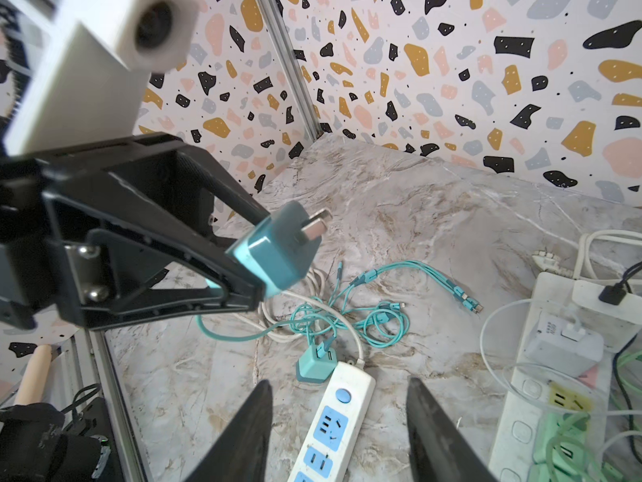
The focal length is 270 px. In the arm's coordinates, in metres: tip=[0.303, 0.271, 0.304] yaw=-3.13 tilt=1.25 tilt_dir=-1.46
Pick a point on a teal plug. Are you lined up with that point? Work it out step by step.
Teal plug: at (276, 251)
Spot straight below the gripper: (414, 479)
Offset right in the image ≈ -0.019 m
Offset up in the image ≈ 0.044 m
Image right, in the arm's axes = (cos(yaw), sin(yaw)) = (cos(-3.13), sin(-3.13)) = (-1.000, -0.012)
Image up, in the arm's axes = (-sin(yaw), cos(yaw)) = (0.012, -1.000)
Move = offset right * image right + offset up * image up = -0.019 * (-1.000, -0.012) + 0.044 * (0.012, -1.000) = (0.020, -0.044) m
Target = tip + move = (0.303, 0.271) + (0.020, -0.044) = (0.323, 0.227) m
Length of the move = sqrt(0.020^2 + (-0.044)^2) = 0.048 m
Lined up (within 0.02 m)? 0.048 >= 0.02, so no
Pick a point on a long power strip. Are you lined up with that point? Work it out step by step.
Long power strip: at (330, 440)
Spot straight below the gripper: (414, 479)
Offset right in the image ≈ -0.086 m
Offset up in the image ≈ 0.032 m
Image right, in the arm's axes = (cos(yaw), sin(yaw)) = (cos(-3.13), sin(-3.13)) = (-1.000, -0.012)
Image up, in the arm's axes = (-sin(yaw), cos(yaw)) = (0.012, -1.000)
Move = offset right * image right + offset up * image up = -0.086 * (-1.000, -0.012) + 0.032 * (0.012, -1.000) = (0.086, -0.031) m
Target = tip + move = (0.303, 0.271) + (0.086, -0.031) = (0.389, 0.240) m
Length of the move = sqrt(0.086^2 + (-0.031)^2) = 0.091 m
Lined up (within 0.02 m)? 0.091 >= 0.02, so no
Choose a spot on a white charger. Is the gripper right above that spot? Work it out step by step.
White charger: at (564, 346)
Spot straight below the gripper: (414, 479)
Offset right in the image ≈ 0.162 m
Offset up in the image ≈ 0.081 m
Image right, in the arm's axes = (cos(yaw), sin(yaw)) = (cos(-3.13), sin(-3.13)) = (-1.000, -0.012)
Image up, in the arm's axes = (-sin(yaw), cos(yaw)) = (0.012, -1.000)
Move = offset right * image right + offset up * image up = 0.162 * (-1.000, -0.012) + 0.081 * (0.012, -1.000) = (-0.161, -0.083) m
Target = tip + move = (0.303, 0.271) + (-0.161, -0.083) = (0.142, 0.188) m
Length of the move = sqrt((-0.161)^2 + (-0.083)^2) = 0.181 m
Lined up (within 0.02 m)? 0.181 >= 0.02, so no
